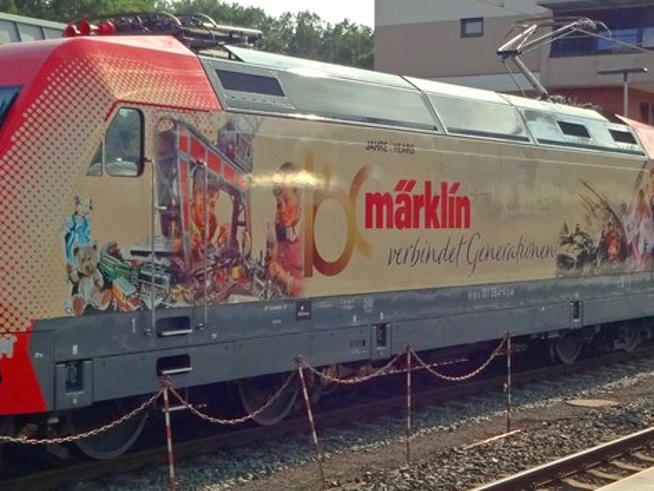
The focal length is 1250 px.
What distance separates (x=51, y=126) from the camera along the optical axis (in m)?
9.32

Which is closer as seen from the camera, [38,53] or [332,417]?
[38,53]

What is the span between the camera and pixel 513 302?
1517 cm

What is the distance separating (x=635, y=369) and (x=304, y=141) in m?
8.05

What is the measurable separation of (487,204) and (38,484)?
21.6 feet

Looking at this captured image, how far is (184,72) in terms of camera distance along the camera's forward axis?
10.5m

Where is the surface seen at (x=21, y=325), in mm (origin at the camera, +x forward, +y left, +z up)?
(9091, 2201, -578)

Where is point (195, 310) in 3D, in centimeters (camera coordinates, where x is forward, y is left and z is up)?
(1054, 110, -54)

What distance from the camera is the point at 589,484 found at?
10248 mm

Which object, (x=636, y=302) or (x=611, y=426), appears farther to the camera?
(x=636, y=302)

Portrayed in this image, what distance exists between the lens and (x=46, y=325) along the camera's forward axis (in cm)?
923

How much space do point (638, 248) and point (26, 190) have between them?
11328 mm

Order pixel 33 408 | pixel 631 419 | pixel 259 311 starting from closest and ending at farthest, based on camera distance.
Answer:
pixel 33 408, pixel 259 311, pixel 631 419

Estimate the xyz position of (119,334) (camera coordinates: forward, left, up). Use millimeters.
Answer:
(9807, 1613, -689)

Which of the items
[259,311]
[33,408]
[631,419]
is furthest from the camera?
[631,419]

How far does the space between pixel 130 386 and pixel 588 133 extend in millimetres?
9445

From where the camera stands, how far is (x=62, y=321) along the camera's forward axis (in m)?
9.34

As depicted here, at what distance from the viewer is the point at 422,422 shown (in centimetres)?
1340

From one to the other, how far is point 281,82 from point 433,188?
2.59 metres

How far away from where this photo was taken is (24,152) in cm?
917

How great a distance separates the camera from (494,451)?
1172 centimetres

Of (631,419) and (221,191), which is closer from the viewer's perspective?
(221,191)

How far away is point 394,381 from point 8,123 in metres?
7.58
